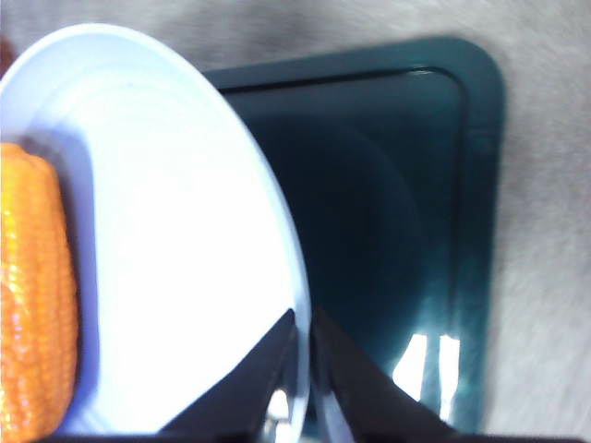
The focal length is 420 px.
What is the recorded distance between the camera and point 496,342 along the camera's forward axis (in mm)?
153

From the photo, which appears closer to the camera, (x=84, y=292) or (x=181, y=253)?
(x=181, y=253)

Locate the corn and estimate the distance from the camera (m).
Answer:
[32,295], 0.165 m

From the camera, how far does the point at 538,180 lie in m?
0.146

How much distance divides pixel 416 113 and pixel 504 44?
37 mm

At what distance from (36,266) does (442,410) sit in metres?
0.168

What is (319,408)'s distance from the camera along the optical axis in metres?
0.103

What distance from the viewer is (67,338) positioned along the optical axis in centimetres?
17.8

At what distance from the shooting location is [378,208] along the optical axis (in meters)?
0.171

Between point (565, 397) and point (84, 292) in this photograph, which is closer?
point (565, 397)

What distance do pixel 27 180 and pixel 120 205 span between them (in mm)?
37

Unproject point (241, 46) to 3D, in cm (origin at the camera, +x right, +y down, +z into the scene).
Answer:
(-3.0, -8.6, 20.7)

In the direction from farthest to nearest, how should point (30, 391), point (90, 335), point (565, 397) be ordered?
point (90, 335) > point (30, 391) > point (565, 397)

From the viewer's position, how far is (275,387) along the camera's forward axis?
0.080 metres

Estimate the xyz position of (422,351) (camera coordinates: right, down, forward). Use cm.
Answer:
(4.6, 5.1, 16.2)

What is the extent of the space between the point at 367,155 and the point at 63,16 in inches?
9.42

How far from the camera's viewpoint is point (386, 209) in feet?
0.554

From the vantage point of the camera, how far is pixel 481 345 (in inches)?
5.99
